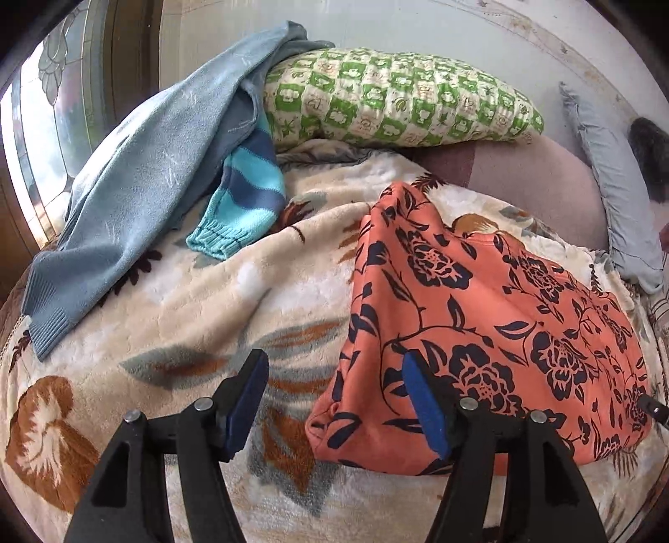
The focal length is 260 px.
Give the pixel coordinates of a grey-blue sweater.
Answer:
[137, 188]

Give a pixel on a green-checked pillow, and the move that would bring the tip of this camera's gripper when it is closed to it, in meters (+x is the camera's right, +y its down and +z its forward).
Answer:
[397, 100], offset (0.091, -0.302, 0.157)

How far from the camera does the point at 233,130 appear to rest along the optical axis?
24.8cm

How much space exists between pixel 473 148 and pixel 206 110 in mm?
443

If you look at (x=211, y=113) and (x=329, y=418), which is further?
(x=211, y=113)

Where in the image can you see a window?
(45,105)

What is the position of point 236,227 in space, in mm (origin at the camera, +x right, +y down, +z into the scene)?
(-98, -61, 241)

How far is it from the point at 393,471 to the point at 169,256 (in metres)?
0.256

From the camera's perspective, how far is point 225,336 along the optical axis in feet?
0.542

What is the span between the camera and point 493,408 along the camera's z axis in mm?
133

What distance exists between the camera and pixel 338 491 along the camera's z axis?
0.107m

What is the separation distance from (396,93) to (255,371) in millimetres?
384

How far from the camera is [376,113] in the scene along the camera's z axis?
0.979ft

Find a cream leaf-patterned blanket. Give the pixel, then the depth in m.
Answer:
(200,309), 0.176 m

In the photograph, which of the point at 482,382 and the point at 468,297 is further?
the point at 468,297

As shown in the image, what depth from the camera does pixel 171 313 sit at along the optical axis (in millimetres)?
172

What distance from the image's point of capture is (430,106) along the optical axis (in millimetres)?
290

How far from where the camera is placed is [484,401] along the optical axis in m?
0.136

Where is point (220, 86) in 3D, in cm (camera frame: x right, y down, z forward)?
(-14.1, -25.3, 22.4)

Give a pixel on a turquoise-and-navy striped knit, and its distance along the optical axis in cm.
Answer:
(242, 196), 26.6 cm

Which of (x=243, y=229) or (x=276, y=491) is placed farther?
(x=243, y=229)

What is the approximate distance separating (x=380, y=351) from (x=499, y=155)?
472 mm
